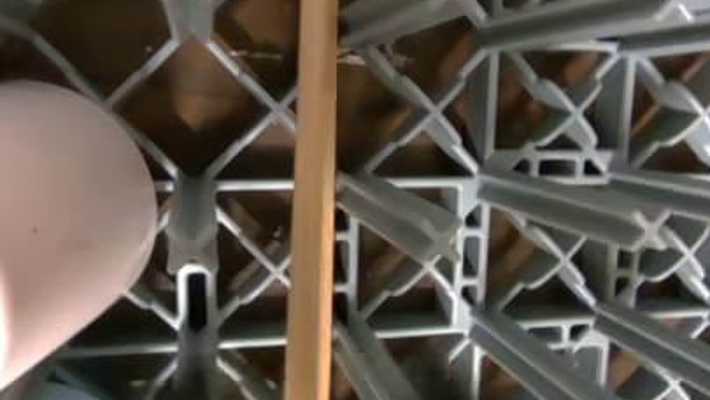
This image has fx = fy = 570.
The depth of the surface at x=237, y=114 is 193 mm.
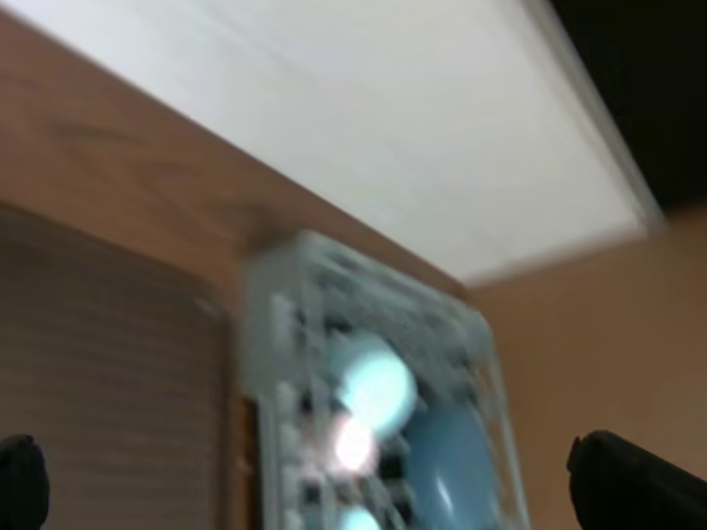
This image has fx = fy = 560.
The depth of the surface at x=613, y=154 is 864 mm.
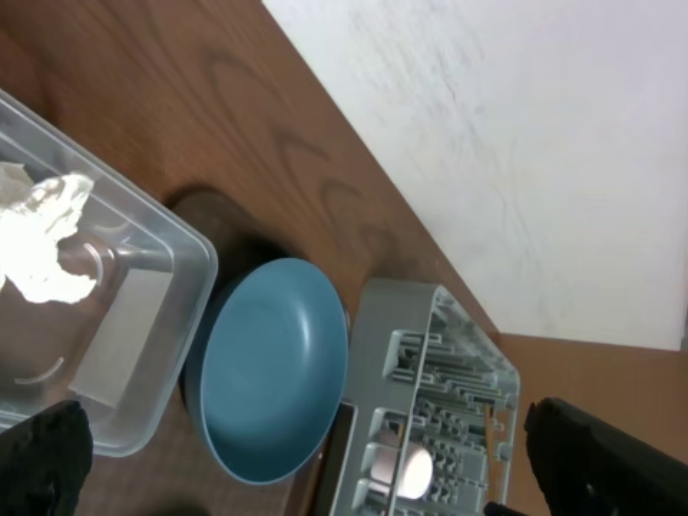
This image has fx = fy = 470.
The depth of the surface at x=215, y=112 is 414 mm.
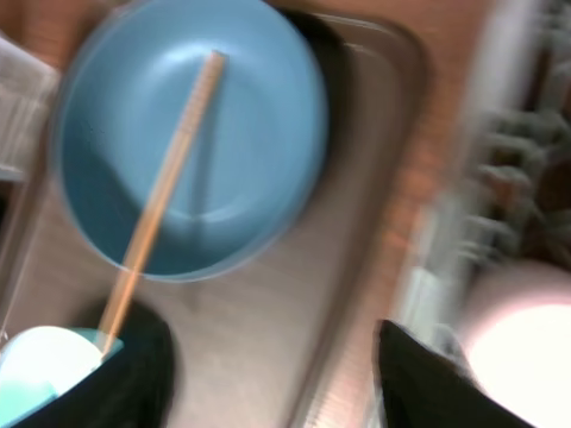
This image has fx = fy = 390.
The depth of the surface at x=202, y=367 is 286 mm.
